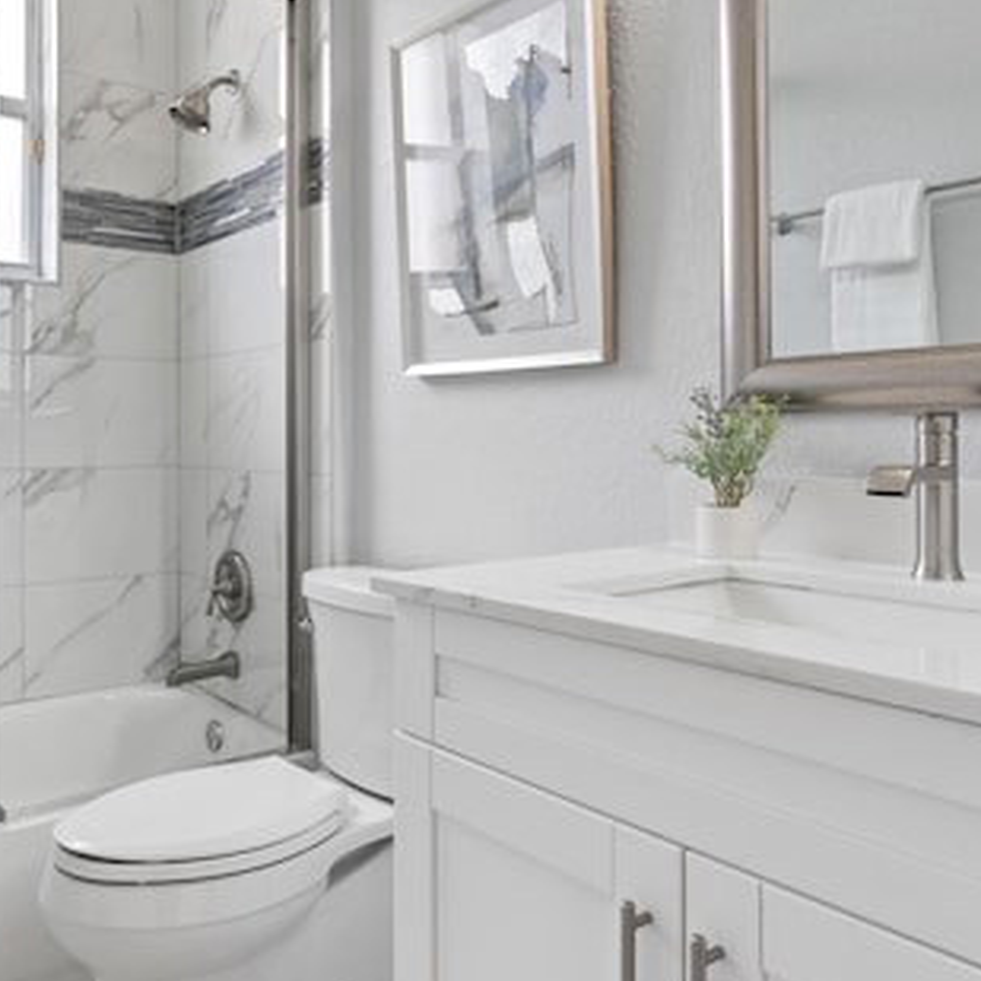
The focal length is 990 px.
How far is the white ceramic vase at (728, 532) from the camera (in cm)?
121.1
